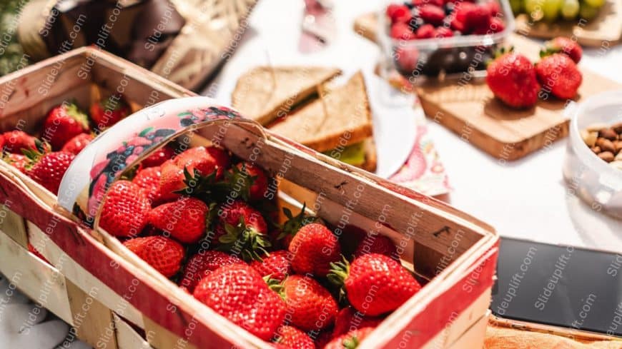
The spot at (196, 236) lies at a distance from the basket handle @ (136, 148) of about 8.4 cm.
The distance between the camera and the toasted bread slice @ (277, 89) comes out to 88.2 cm.
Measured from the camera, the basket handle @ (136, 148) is 49.7 cm away.
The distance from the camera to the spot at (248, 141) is 61.4 cm.
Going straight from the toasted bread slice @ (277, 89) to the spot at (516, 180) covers 24.3 cm.
